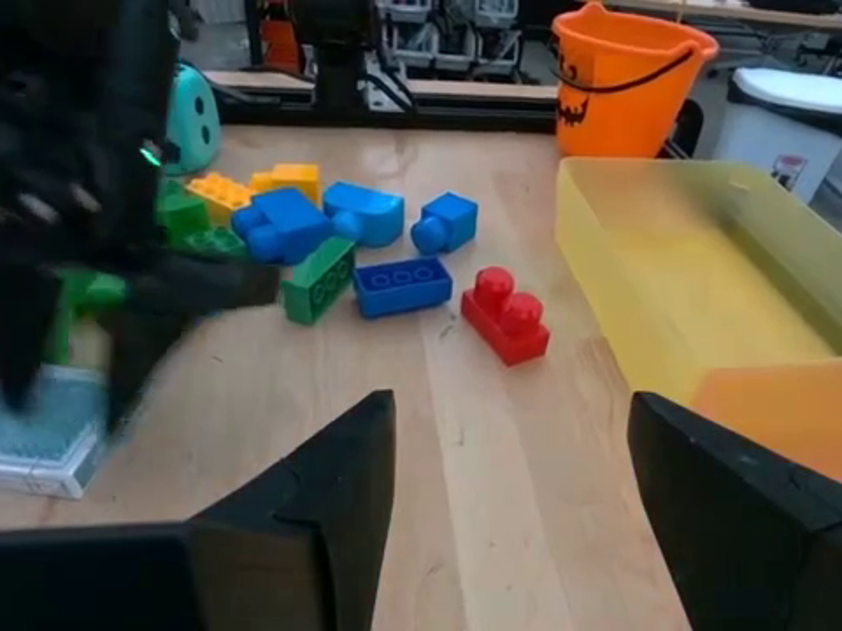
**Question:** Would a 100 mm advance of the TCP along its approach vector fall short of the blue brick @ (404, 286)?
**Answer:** Yes

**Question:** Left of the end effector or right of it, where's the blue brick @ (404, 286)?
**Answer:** Left

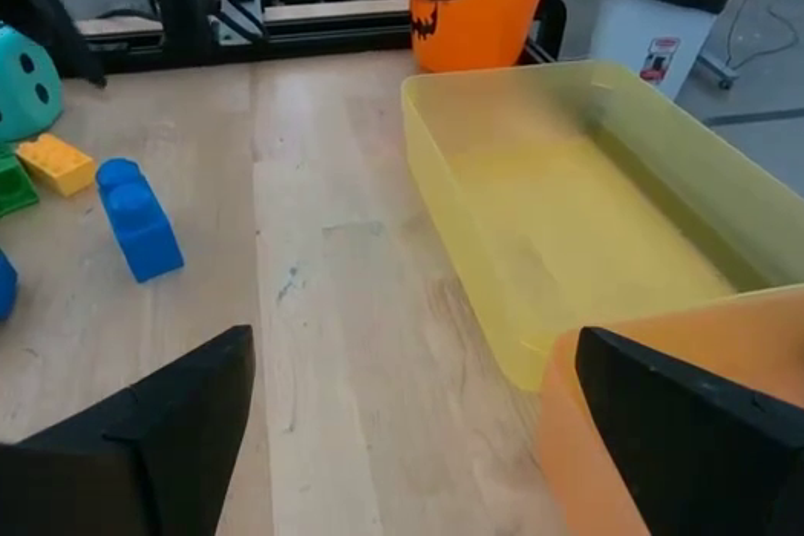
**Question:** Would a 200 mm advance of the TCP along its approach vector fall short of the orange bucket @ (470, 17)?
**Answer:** Yes

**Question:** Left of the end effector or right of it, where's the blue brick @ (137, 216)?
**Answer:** Left

